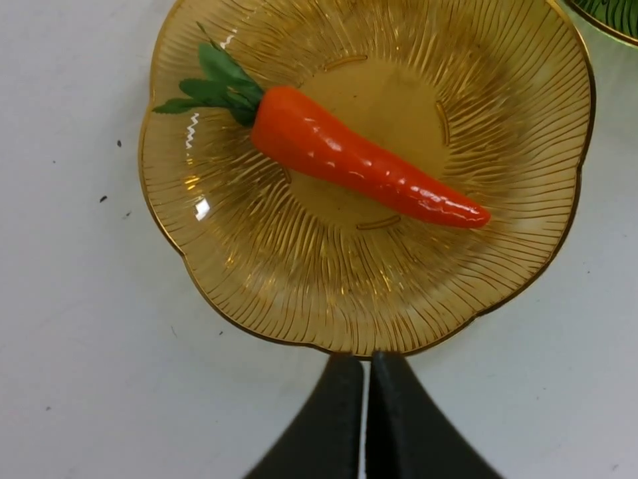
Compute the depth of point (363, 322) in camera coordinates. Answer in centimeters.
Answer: 33.8 centimeters from the camera.
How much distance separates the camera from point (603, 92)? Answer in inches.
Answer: Point (603, 92) sits about 13.1 inches away.
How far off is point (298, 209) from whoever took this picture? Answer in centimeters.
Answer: Point (298, 209) sits about 36.4 centimeters away.
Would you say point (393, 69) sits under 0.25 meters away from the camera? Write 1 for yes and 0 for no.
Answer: 0
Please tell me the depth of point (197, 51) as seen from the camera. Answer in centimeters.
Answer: About 35.1 centimeters from the camera.
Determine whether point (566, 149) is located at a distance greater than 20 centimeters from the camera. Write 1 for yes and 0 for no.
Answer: 1
